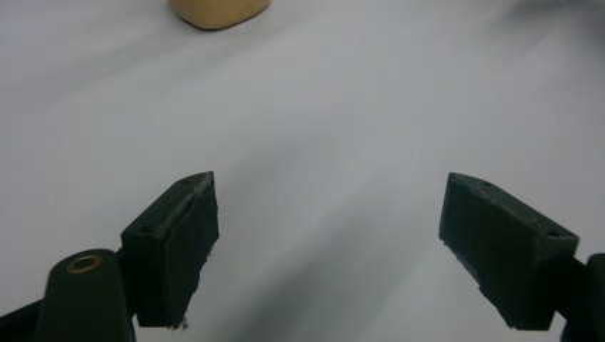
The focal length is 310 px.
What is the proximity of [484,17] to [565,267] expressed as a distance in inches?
11.46

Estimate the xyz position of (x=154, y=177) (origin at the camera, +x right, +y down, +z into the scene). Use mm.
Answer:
(-78, 4, 165)

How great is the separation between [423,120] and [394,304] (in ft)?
0.398

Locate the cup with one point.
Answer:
(217, 10)

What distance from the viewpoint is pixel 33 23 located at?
214mm

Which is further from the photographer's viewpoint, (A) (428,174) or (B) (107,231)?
(A) (428,174)

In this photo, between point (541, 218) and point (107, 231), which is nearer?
point (541, 218)

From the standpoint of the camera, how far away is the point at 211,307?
0.136 metres

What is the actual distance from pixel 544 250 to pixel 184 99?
0.190 metres

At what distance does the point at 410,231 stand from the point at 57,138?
0.201 metres

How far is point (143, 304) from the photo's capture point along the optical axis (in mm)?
67

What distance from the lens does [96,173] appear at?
0.163m

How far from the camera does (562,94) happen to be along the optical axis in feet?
0.784

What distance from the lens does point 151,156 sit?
0.172 metres

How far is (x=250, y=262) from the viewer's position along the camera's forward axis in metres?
0.148

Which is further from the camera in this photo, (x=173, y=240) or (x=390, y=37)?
(x=390, y=37)

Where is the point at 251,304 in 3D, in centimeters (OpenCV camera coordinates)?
(-2.2, 6.0, 13.9)

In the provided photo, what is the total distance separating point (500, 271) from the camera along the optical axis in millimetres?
76
